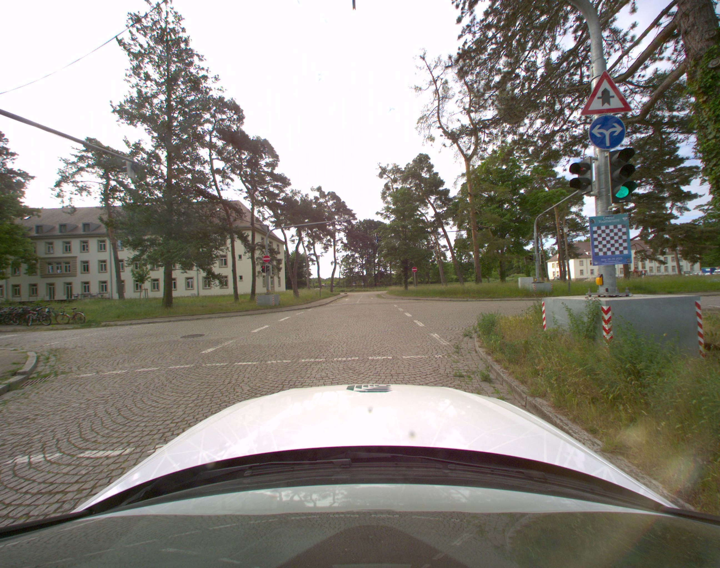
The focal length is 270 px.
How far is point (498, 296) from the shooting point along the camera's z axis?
22.7 m

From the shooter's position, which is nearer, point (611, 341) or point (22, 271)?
point (611, 341)

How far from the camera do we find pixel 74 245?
150 feet

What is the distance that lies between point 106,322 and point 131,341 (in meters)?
9.38

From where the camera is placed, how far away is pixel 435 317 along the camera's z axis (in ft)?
38.2

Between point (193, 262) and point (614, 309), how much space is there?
830 inches

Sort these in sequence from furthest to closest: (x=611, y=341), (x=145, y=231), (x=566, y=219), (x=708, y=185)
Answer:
1. (x=566, y=219)
2. (x=145, y=231)
3. (x=708, y=185)
4. (x=611, y=341)

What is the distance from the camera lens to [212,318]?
1640 centimetres

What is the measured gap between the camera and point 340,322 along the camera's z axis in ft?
36.3

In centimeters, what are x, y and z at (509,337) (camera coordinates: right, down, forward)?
(290, 109, 543)

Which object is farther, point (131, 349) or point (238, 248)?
point (238, 248)

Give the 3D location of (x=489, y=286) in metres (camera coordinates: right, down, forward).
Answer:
(11.08, 0.38, 23.90)

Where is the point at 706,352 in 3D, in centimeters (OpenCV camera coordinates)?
(452, 92, 357)

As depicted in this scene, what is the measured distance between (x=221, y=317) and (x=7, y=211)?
19784mm

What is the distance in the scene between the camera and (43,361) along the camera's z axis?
741 centimetres

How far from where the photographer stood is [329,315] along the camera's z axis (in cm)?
1439

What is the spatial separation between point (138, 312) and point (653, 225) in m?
46.1

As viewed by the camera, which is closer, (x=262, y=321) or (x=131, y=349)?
(x=131, y=349)

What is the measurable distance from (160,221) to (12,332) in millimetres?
9051

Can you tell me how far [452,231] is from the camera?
21.4 metres

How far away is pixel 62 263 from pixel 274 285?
34250mm

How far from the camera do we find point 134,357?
693cm

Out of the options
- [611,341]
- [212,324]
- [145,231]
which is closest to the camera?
[611,341]
